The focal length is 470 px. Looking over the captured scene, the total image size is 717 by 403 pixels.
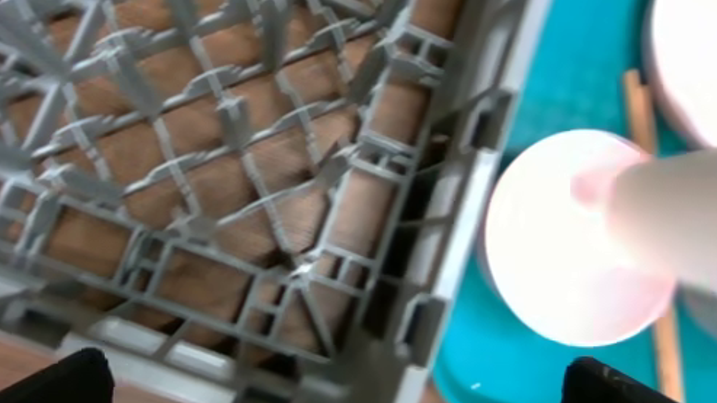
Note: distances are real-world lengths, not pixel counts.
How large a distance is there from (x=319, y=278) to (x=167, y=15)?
183mm

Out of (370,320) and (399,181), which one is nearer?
(370,320)

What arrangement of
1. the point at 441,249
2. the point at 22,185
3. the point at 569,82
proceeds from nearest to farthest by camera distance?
the point at 441,249, the point at 22,185, the point at 569,82

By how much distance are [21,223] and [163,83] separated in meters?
0.110

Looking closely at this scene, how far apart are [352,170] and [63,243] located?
17.0cm

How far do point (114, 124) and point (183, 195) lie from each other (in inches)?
2.14

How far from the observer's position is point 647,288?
0.891 ft

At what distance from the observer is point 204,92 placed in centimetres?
26.8

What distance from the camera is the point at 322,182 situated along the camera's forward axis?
0.897 feet

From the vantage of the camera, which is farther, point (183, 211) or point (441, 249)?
point (183, 211)

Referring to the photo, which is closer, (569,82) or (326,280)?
(326,280)

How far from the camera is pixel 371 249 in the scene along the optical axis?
28.8cm

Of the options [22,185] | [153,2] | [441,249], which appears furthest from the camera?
[153,2]

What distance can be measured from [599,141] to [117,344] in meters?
0.264

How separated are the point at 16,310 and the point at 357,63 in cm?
22.0

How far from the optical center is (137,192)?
26.5cm

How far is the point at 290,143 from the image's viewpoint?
287 mm

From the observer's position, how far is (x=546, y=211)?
263 millimetres

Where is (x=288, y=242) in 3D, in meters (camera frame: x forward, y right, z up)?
(0.279, -0.042, -0.024)

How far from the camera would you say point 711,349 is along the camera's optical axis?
1.076 ft

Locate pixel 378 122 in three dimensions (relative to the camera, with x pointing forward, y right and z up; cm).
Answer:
(29.7, 1.2, 4.9)

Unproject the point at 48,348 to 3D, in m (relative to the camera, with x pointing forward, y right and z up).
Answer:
(0.164, -0.112, -0.053)

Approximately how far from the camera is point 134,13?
0.278m
